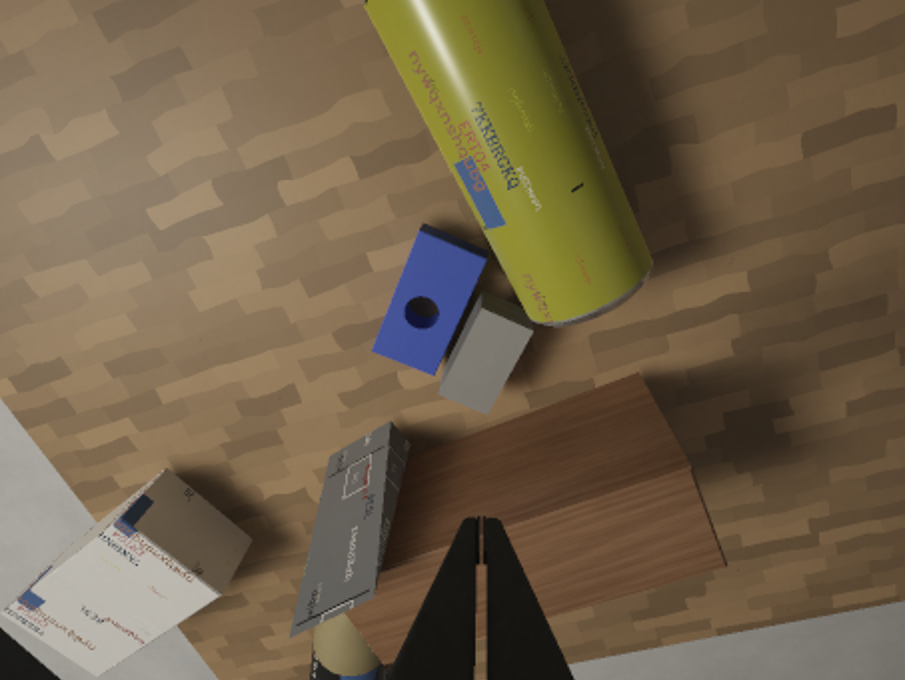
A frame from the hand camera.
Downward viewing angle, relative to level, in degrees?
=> 66 deg
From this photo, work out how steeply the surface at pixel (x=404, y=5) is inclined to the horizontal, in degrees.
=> 31 deg
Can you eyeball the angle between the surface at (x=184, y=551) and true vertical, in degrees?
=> 1 deg
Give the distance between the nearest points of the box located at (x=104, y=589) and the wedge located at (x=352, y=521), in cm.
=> 8 centimetres
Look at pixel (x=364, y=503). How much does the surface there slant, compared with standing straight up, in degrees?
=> 11 deg
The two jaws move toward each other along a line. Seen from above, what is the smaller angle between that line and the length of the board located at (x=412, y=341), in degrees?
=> 66 deg
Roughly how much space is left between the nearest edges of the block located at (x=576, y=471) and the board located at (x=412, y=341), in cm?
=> 4 centimetres
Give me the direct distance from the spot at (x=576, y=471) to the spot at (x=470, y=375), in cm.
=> 6 centimetres
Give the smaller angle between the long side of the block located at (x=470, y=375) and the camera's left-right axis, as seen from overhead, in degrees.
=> 66 deg
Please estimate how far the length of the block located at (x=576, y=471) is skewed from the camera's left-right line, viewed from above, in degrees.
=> 26 deg
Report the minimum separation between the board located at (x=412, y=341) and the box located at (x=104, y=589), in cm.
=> 14 centimetres
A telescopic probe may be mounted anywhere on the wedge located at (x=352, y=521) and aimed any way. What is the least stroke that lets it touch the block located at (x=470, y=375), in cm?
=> 4 centimetres
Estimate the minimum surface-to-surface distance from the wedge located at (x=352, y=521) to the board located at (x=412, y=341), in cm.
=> 4 centimetres
